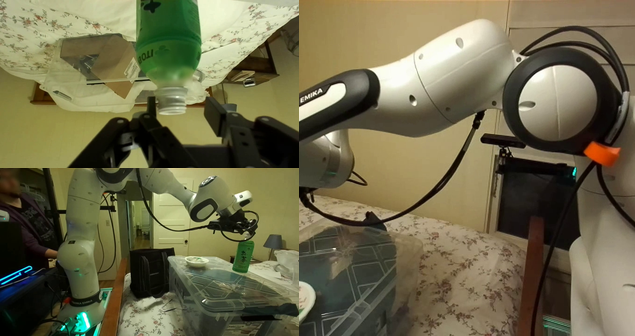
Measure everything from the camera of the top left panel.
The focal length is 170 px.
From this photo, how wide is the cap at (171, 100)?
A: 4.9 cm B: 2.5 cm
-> B
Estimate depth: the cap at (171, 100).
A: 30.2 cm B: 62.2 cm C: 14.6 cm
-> C
